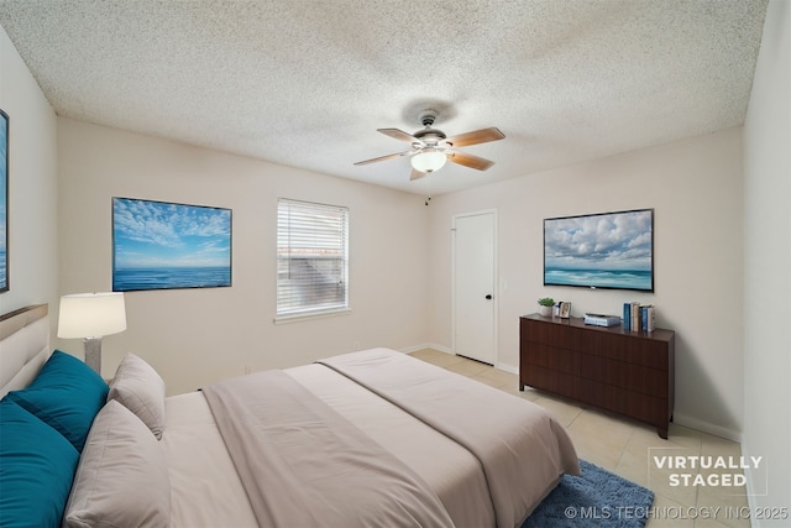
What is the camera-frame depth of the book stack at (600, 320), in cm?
305.2
